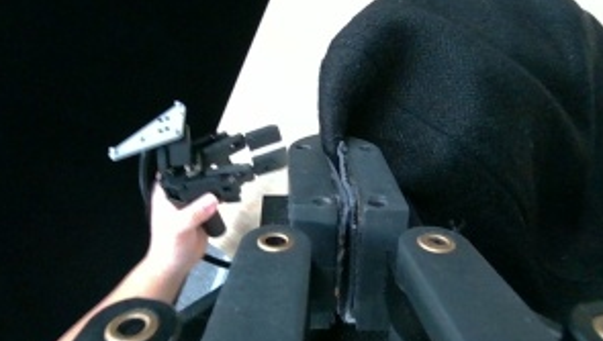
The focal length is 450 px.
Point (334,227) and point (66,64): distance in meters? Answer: 1.272 metres
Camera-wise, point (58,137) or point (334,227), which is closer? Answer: Point (334,227)
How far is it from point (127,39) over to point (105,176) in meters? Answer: 0.404 metres
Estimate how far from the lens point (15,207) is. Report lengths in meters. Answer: 1.163 metres
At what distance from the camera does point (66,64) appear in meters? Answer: 1.149 metres
